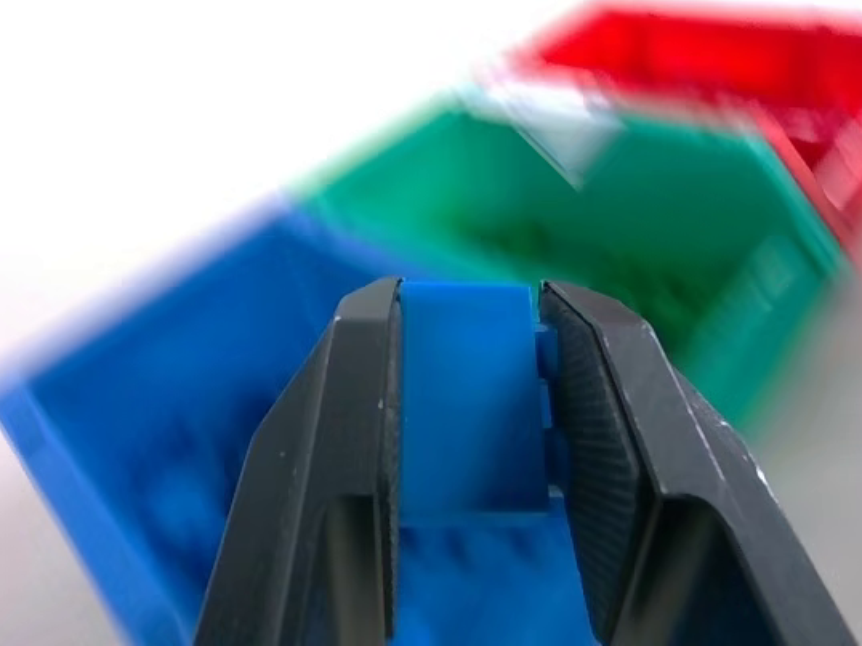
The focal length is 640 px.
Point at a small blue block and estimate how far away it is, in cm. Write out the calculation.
Location: (467, 388)
Opposite edges: (474, 284), (474, 512)
Span in pixels = 512 - 284 = 228 px
Actual span ≈ 2.9 cm
Depth = focal length * actual span / span in pixels = 640 * 2.9 / 228 = 8.1 cm
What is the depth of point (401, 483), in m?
0.080
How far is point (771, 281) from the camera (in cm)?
22.7
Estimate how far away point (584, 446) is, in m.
0.073
